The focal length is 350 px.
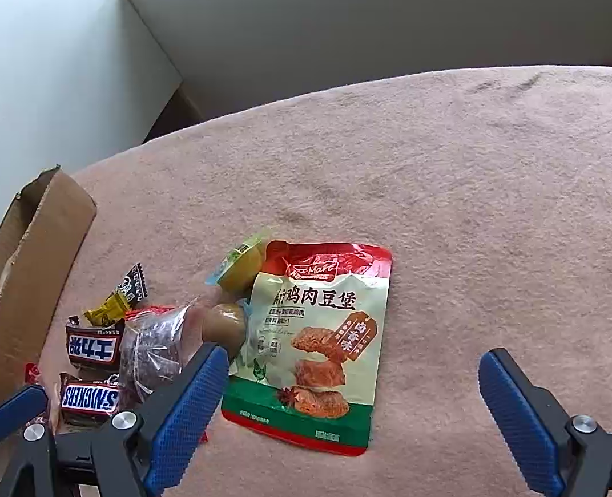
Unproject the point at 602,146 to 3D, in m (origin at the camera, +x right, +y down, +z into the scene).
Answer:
(0.172, -0.062, 0.146)

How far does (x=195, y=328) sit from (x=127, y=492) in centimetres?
14.0

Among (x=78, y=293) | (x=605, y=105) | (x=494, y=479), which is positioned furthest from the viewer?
(x=78, y=293)

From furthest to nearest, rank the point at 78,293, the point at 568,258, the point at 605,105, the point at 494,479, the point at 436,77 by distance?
1. the point at 78,293
2. the point at 436,77
3. the point at 605,105
4. the point at 568,258
5. the point at 494,479

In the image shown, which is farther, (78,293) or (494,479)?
(78,293)

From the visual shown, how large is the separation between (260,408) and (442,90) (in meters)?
0.229

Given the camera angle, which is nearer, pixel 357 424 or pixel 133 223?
pixel 357 424

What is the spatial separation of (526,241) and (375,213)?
8.0cm

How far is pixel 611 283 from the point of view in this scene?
11.4cm

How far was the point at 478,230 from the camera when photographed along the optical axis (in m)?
0.156

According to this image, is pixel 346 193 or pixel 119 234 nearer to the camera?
pixel 346 193

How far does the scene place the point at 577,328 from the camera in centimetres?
11.3

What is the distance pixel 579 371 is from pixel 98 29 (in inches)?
32.81

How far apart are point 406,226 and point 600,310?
0.346 feet

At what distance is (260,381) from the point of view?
0.512 ft

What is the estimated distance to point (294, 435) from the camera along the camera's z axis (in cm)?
13.9

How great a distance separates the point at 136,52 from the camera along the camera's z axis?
618 mm

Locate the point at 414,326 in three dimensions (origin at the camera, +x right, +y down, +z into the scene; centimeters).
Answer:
(4.7, 3.5, 14.7)

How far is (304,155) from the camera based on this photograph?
0.231 meters

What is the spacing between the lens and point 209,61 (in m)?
0.711

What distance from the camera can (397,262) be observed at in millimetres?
166

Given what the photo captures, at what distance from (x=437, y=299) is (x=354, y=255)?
0.046 meters

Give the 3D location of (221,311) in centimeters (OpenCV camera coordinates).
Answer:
(-4.3, 3.1, 17.0)
